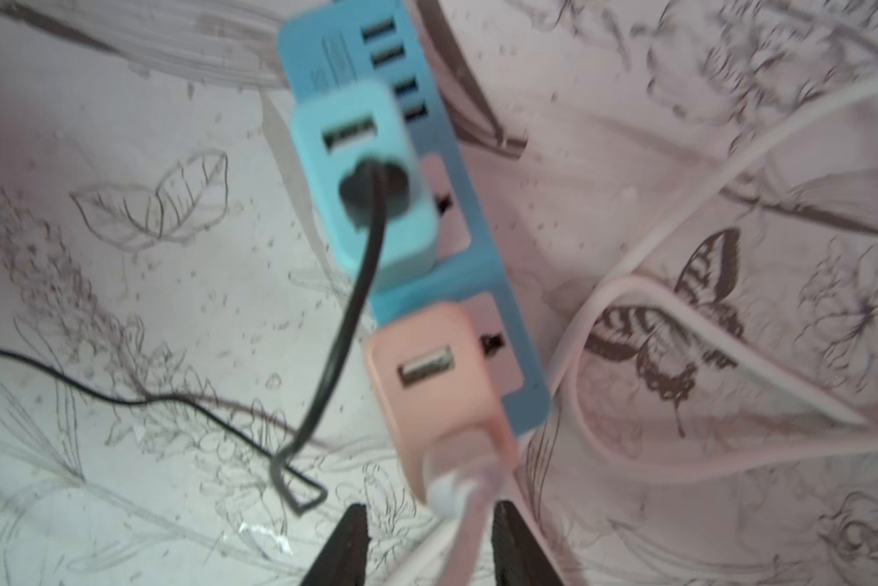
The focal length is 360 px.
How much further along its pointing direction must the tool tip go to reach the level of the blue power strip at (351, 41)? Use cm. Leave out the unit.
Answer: 9.4
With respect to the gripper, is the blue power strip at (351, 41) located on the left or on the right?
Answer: left
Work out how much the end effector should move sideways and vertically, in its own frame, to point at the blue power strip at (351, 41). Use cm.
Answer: left by 3.0, up by 11.2
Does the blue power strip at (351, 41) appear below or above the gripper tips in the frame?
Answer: above
